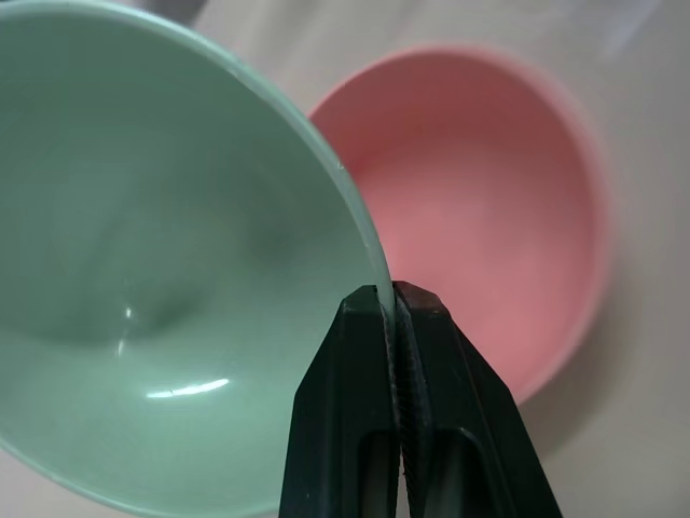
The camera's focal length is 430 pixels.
Please determine how far apart the spot at pixel <188, 235> and the green bowl seen at <162, 281> are. In centimeters, please. Roughly 2.0 cm
I want to know how far the spot at pixel <136, 31> is from the spot at pixel <468, 381>. In centimeters, please. Roughly 8.1 cm
Could you figure out which of the spot at pixel <136, 31> and the spot at pixel <215, 218> is farther away? The spot at pixel <215, 218>
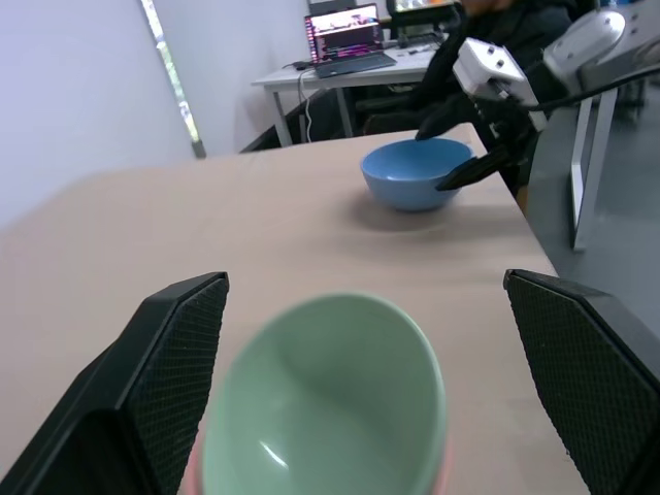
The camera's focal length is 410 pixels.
Please determine how far apart the spot at pixel <604, 334> and the open laptop seen at <347, 32> are. In centimeters, please. Roughly 148.4 cm
I want to know how far the spot at pixel <586, 388> is from the spot at pixel <122, 353>. In centimeters, please. Roughly 7.9 cm
Could you figure out which of the open laptop seen at <347, 32> and the spot at pixel <208, 209> is farther away? The open laptop seen at <347, 32>
